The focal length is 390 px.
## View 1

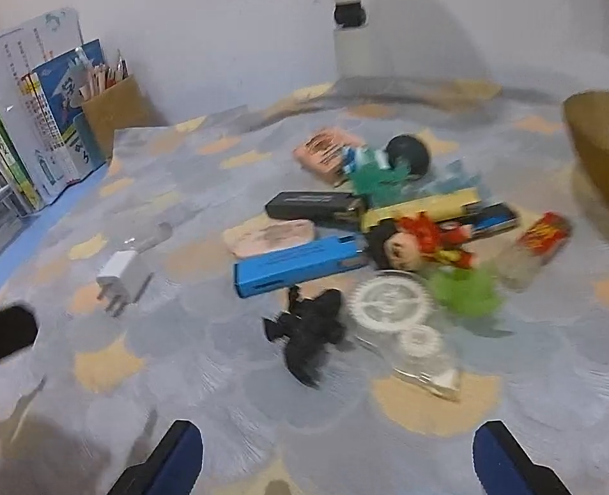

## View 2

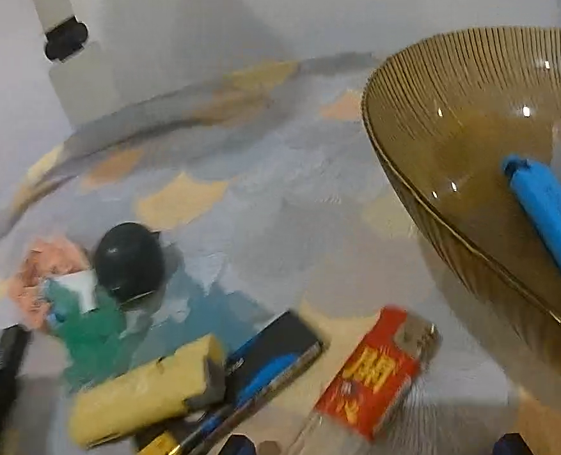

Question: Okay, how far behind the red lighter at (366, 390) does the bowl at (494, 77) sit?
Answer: 0.072 m

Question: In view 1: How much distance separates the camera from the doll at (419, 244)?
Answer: 0.200 m

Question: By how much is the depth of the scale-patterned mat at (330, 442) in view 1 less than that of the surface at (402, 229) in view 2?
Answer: 0.024 m

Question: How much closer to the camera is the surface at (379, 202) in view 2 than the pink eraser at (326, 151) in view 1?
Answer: 0.138 m

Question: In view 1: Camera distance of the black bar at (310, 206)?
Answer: 0.281 m

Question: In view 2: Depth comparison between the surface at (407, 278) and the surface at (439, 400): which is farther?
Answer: the surface at (407, 278)

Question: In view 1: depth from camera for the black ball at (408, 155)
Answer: 0.293 m

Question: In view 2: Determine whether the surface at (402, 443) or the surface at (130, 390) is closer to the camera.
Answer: the surface at (402, 443)

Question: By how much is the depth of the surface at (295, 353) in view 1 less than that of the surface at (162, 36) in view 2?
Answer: 0.147 m

